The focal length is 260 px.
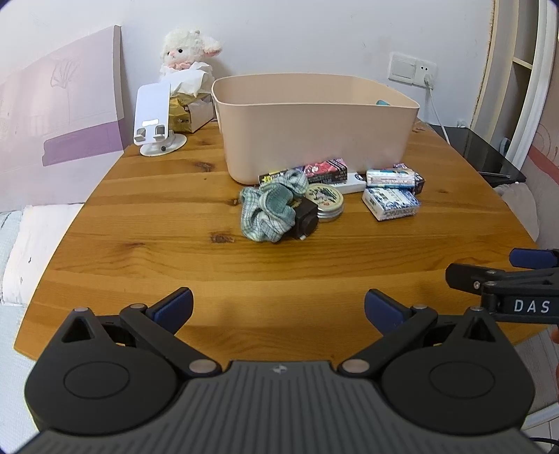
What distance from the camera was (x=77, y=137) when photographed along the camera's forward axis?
22.56 inches

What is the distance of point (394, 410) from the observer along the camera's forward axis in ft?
0.139

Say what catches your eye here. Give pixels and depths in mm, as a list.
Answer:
- beige bin (314, 122): 281 mm

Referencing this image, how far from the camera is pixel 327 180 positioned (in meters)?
0.320

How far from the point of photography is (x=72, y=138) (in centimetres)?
57.1

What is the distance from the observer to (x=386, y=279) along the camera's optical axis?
24.0 centimetres

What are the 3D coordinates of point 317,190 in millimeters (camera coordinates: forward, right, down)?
(307, 44, -45)

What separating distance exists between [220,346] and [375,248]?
185mm

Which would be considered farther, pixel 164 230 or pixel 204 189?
pixel 204 189

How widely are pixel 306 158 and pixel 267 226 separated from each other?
0.386 ft

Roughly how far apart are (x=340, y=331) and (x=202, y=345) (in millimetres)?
114

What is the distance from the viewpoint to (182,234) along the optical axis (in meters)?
0.278

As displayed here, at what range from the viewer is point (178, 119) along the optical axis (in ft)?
1.515

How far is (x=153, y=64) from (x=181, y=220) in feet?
1.890

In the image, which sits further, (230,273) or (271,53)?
(271,53)

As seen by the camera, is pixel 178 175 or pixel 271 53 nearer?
pixel 178 175

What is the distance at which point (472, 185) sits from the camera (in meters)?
0.380

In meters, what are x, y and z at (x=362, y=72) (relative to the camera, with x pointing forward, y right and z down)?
(0.628, 0.237, -0.449)
